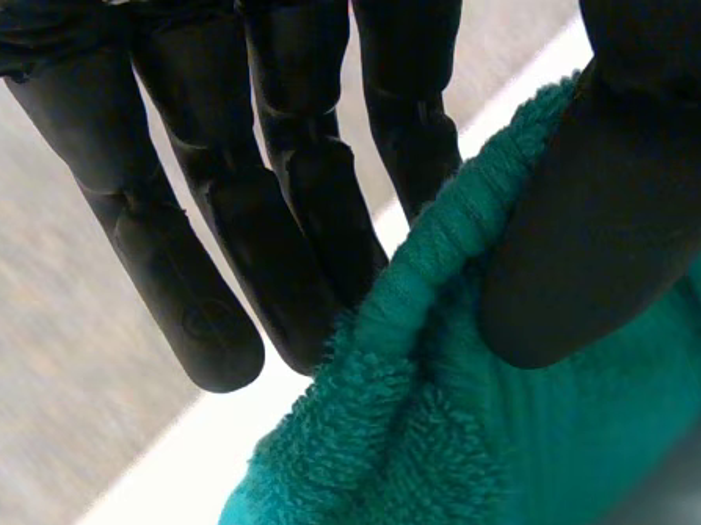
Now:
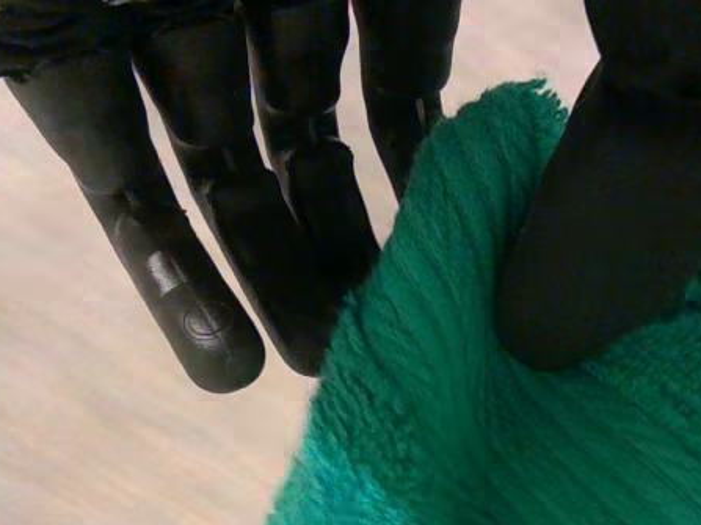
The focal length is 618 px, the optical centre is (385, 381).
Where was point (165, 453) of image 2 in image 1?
[39, 312]
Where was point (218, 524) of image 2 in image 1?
[83, 386]
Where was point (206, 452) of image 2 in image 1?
[79, 317]
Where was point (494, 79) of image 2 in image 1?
hidden
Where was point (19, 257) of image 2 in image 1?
out of view
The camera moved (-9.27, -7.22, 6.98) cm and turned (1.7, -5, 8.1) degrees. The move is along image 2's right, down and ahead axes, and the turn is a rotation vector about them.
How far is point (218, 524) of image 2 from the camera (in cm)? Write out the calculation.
In image 1: (83, 386)
Lens distortion: small
With the camera's turn undone = (83, 386) rotated by (-1.7, 5, -8.1) degrees = (151, 441)
Disparity in y = 441 - 524 = -83 px
Pixels from centre = 441 - 381 = 60 px
Depth = (focal length × move down - pixels from centre × move ahead) / disparity = (618 × (-7.22) - 60 × 6.98) / (-83) = (-4461.96 - 418.8) / (-83) = -4880.76 / (-83) = 58.8 cm
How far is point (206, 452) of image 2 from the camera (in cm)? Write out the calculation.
In image 1: (79, 317)
Lens distortion: small
With the camera's turn undone = (79, 317) rotated by (-1.7, 5, -8.1) degrees = (139, 376)
Disparity in y = 376 - 452 = -76 px
Pixels from centre = 376 - 381 = -5 px
Depth = (focal length × move down - pixels from centre × move ahead) / disparity = (618 × (-7.22) - (-5) × 6.98) / (-76) = (-4461.96 - (-34.9)) / (-76) = -4427.06 / (-76) = 58.3 cm
